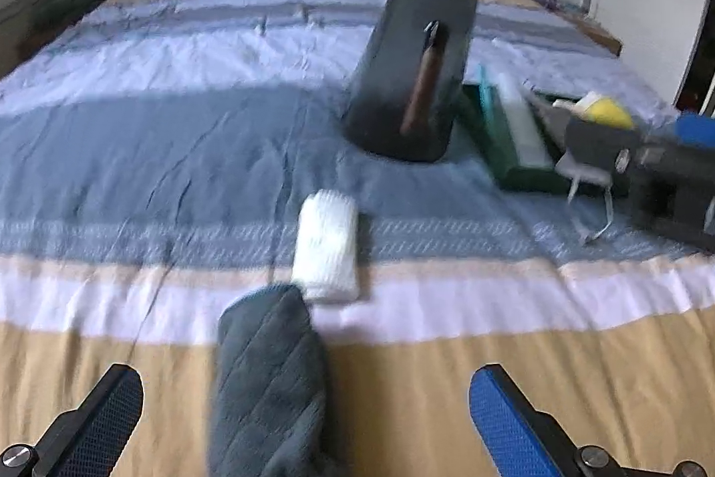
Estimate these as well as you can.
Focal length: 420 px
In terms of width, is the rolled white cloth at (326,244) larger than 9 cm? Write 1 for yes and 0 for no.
0
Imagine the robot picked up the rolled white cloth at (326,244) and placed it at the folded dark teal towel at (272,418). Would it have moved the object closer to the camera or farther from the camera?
Closer
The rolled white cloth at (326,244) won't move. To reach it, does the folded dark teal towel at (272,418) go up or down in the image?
Up
